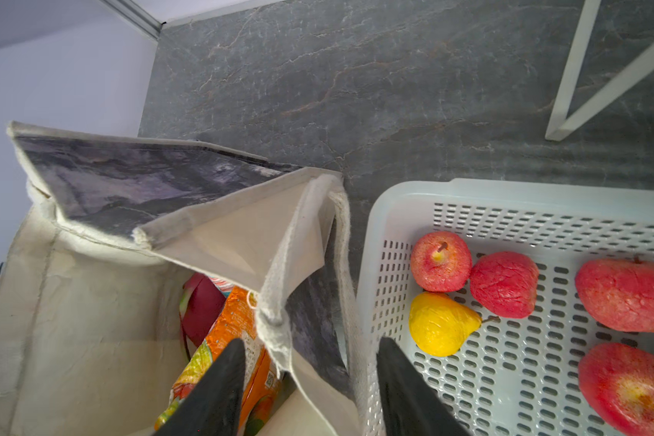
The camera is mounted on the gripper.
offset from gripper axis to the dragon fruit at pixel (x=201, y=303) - left: 12.4 cm and down: 14.3 cm
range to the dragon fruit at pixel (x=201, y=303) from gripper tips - 24.9 cm
